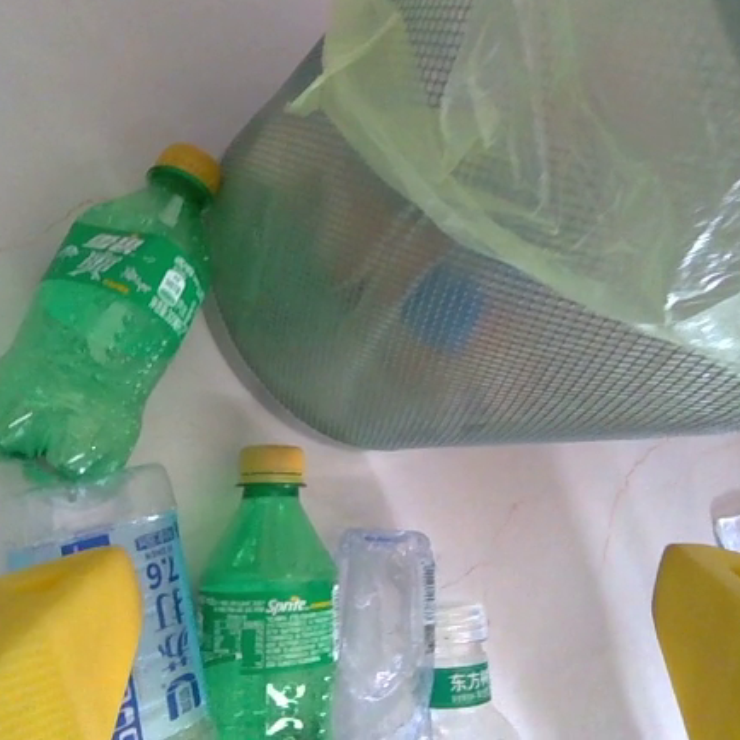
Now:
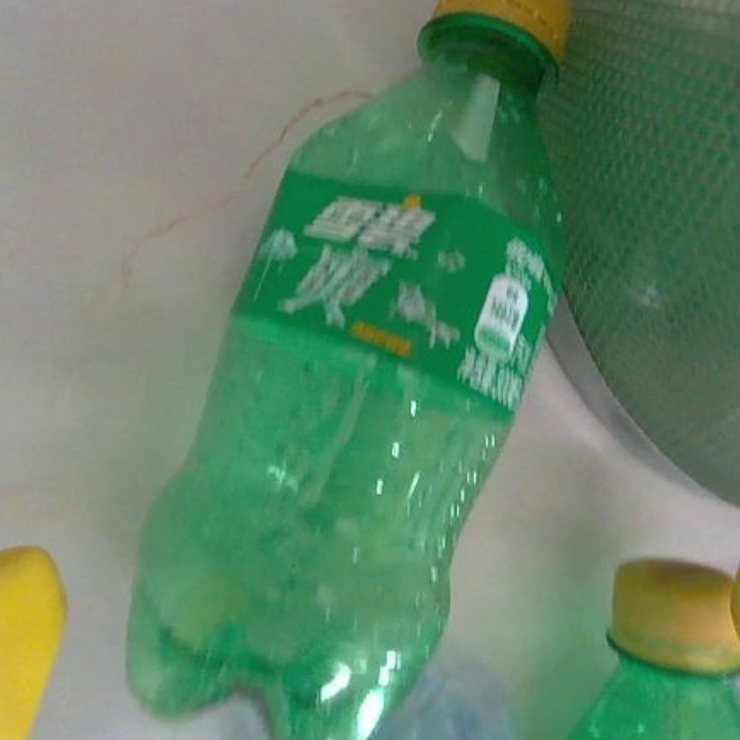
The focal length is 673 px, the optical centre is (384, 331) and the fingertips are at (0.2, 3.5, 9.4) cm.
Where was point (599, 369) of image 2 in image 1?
[242, 357]
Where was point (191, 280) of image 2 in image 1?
[12, 280]
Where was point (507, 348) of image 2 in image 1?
[173, 301]
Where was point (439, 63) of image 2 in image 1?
[153, 186]
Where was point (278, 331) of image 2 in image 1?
[67, 283]
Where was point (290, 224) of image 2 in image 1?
[75, 242]
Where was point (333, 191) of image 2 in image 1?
[98, 231]
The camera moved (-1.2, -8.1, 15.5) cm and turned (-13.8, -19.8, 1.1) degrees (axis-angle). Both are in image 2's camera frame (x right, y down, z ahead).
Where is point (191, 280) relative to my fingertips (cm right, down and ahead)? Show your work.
Same point in image 1: (12, 280)
Lens distortion: small
Corrected for the turn = (12, 280) rotated by (13.8, 19.8, -1.1) degrees = (265, 130)
Parallax in y = 130 - 280 = -150 px
Pixels from centre = 130 - 331 = -201 px
Depth = (focal length · move down - pixels from centre · move ahead) / parallax = (673 · (-8.1) - (-201) · 15.5) / (-150) = (-5451.3 - (-3115.5)) / (-150) = -2335.8 / (-150) = 15.6 cm
Right of the camera = (x - centre x) · depth / focal length = (191 - 384) · 15.6 / 673 = -4.5 cm
Down from the camera = (y - centre y) · depth / focal length = (280 - 331) · 15.6 / 673 = -1.2 cm
From the fingertips = (right, down, depth) - fingertips = (-4.5, -1.2, 15.6) - (0.2, 3.5, 9.4) = (-4.7, -4.7, 6.2) cm
Between the fingers? no
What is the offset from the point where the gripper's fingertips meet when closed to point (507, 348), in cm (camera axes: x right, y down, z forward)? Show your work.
Same point in image 1: (173, 301)
Lens distortion: small
Corrected for the turn = (173, 301) rotated by (13.8, 19.8, -1.1) degrees = (408, 139)
Parallax in y = 139 - 348 = -209 px
Pixels from centre = 139 - 331 = -192 px
Depth = (focal length · move down - pixels from centre · move ahead) / parallax = (673 · (-8.1) - (-192) · 15.5) / (-209) = (-5451.3 - (-2976)) / (-209) = -2475.3 / (-209) = 11.8 cm
Right of the camera = (x - centre x) · depth / focal length = (507 - 384) · 11.8 / 673 = 2.2 cm
Down from the camera = (y - centre y) · depth / focal length = (348 - 331) · 11.8 / 673 = 0.3 cm
From the fingertips = (right, down, depth) - fingertips = (2.2, 0.3, 11.8) - (0.2, 3.5, 9.4) = (2.0, -3.2, 2.4) cm
Between the fingers? no
